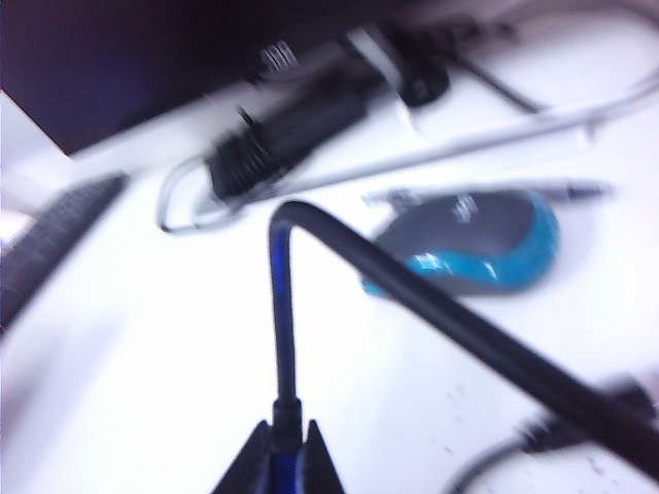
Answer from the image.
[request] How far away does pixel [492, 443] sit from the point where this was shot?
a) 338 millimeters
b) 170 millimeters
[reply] b
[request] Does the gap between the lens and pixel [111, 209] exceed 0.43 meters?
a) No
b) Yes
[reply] b
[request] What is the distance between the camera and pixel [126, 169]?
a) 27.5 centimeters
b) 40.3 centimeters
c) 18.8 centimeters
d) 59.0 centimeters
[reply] d
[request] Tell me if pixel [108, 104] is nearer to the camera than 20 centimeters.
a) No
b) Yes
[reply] a
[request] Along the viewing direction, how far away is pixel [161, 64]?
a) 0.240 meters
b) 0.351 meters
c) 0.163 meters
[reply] b
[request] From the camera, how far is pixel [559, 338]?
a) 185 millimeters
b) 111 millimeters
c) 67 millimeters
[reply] a
